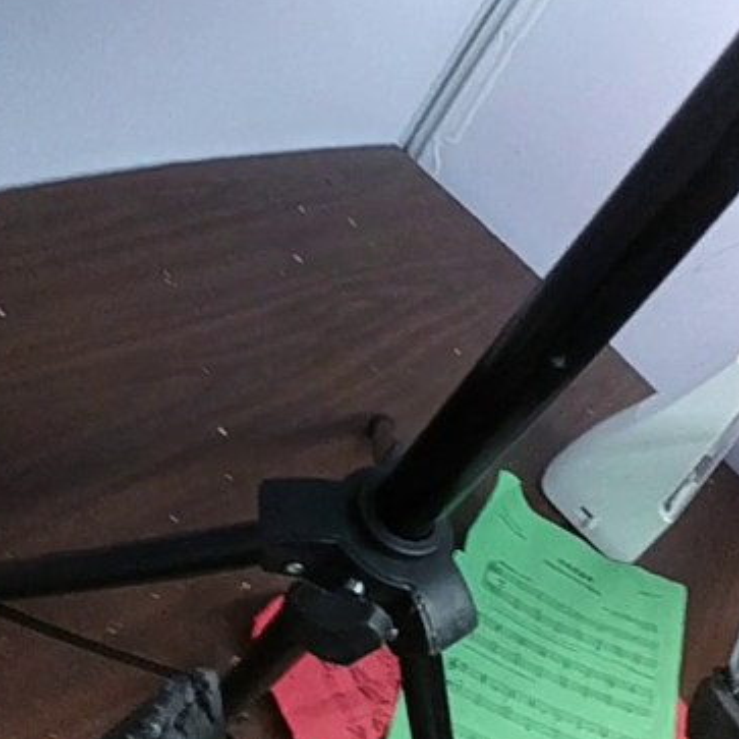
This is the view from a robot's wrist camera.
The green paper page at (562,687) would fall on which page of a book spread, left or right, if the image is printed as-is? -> right
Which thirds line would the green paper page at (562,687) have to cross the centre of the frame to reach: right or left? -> left
